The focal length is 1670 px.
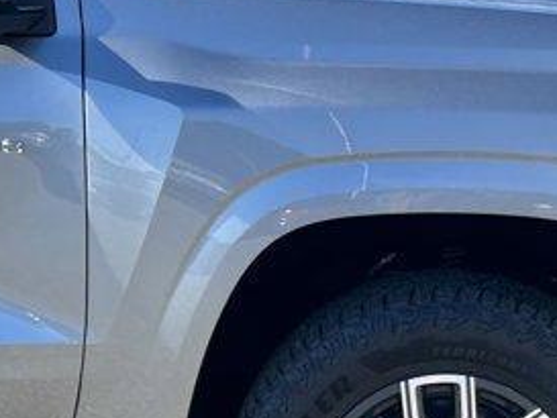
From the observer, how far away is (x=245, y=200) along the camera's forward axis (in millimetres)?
3155

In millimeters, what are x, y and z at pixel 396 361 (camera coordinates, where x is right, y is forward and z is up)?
(228, 3201, -295)

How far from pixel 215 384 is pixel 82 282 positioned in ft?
1.39

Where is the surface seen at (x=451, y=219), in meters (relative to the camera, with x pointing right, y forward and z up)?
(0.34, 3.27, -0.02)

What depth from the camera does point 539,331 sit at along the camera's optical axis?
125 inches

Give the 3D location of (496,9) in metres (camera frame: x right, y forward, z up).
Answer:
(0.44, 3.31, 0.40)

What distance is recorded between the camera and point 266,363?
3.36 meters

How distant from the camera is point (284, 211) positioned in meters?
3.15

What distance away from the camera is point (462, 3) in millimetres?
3354

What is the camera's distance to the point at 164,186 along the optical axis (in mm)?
3162

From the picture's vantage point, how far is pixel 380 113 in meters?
3.15

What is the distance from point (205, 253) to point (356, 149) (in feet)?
1.14

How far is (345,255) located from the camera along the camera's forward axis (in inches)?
134

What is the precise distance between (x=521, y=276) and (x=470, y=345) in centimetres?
26

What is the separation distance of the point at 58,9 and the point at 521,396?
1.17m

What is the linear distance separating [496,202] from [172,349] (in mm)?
683

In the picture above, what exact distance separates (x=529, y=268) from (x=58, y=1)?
108 cm

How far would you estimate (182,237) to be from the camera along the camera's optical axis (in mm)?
3172
